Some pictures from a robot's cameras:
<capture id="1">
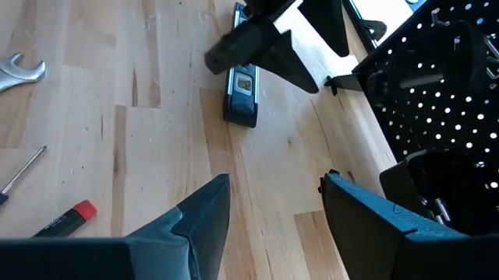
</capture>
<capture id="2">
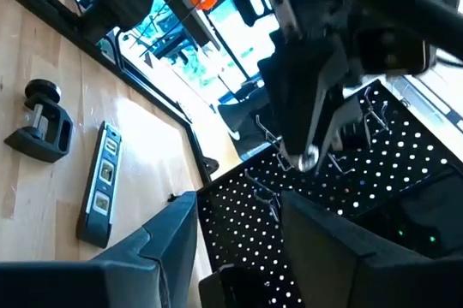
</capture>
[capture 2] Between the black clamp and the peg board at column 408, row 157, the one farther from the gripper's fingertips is the peg board.
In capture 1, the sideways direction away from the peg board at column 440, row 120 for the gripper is left.
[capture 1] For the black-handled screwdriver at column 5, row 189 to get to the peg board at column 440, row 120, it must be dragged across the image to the right.
